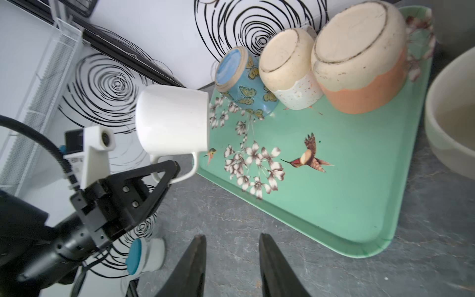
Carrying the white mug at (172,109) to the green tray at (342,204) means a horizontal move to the right in the frame.
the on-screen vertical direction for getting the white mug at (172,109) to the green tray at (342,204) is down
